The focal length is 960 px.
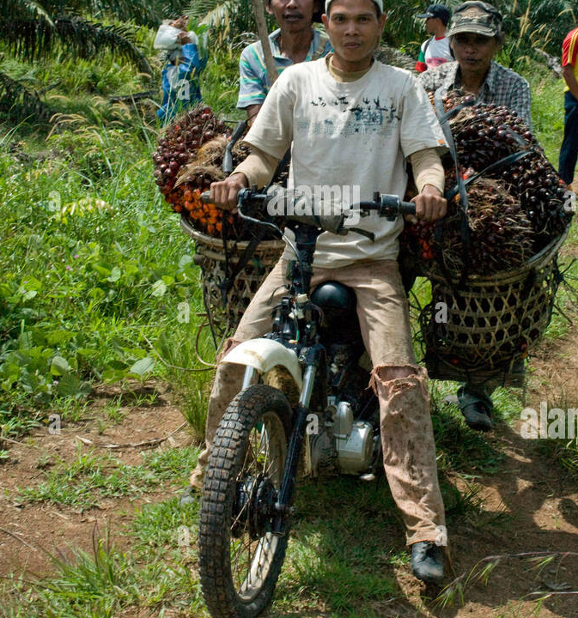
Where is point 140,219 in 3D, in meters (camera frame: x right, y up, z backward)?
(-1.01, 0.61, -6.53)

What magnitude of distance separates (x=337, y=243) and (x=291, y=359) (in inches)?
19.2

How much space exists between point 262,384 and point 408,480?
0.64 meters

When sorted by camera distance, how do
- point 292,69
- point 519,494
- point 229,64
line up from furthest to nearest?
point 229,64, point 519,494, point 292,69

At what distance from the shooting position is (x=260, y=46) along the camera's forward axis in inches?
167

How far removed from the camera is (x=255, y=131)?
347 cm

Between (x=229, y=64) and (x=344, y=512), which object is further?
(x=229, y=64)

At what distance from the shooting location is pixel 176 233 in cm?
645

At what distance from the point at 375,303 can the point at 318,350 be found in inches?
10.6

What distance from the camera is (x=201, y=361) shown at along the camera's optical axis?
472 centimetres

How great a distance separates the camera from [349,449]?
3.41 meters

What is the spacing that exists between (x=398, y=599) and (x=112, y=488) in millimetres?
1351

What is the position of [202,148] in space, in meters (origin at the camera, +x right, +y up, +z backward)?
(-0.35, 0.64, -3.84)

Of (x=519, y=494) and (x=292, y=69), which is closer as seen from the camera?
(x=292, y=69)

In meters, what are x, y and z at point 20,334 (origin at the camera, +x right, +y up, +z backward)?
(-1.38, -0.13, -5.00)

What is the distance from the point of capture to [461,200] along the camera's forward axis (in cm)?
336

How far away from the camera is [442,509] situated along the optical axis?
3.36 metres

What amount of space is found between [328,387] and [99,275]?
8.71ft

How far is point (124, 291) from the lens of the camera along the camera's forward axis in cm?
580

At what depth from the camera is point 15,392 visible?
4664 mm

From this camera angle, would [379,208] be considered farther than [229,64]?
No

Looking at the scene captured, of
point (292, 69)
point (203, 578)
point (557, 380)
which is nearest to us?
point (203, 578)

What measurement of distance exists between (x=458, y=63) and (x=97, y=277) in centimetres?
247
